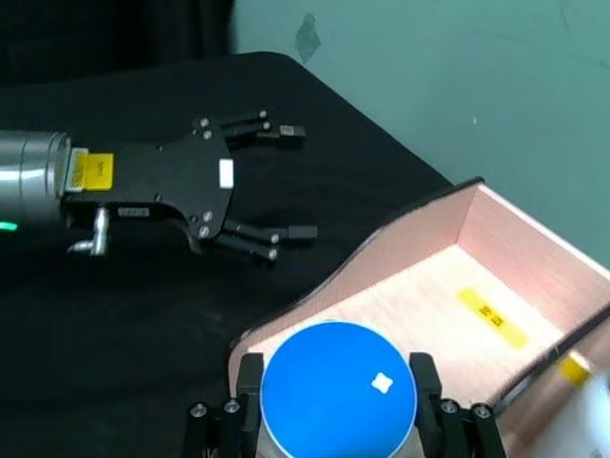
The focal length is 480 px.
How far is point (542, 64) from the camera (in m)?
0.424
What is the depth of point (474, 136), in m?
0.514
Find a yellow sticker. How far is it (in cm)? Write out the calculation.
Pixel: (97, 170)
Endpoints: (72, 171), (112, 173)
Span in the image = √((112 − 72)² + (173 − 171)²) = 40 px
Physical span ≈ 2.2 cm
Depth = focal length × physical span ÷ span in the image = 480 × 2.2 ÷ 40 = 26.4 cm
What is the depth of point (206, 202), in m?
0.287
